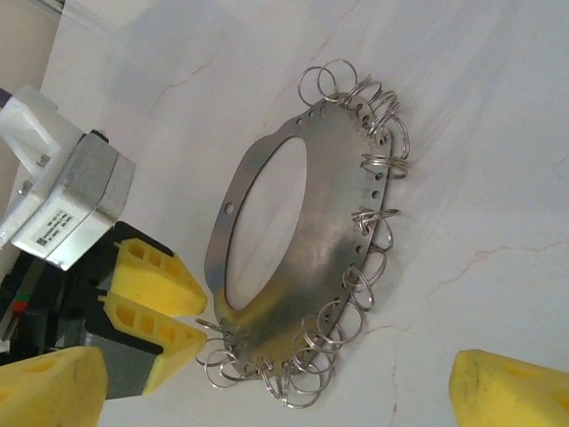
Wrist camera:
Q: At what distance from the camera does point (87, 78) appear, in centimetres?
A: approx. 53.2 centimetres
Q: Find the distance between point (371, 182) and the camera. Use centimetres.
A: approx. 20.9 centimetres
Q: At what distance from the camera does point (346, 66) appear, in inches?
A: approx. 9.5 inches
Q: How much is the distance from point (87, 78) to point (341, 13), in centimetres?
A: approx. 41.2 centimetres
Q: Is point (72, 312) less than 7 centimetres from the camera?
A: no
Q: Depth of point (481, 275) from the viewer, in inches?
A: approx. 6.5 inches
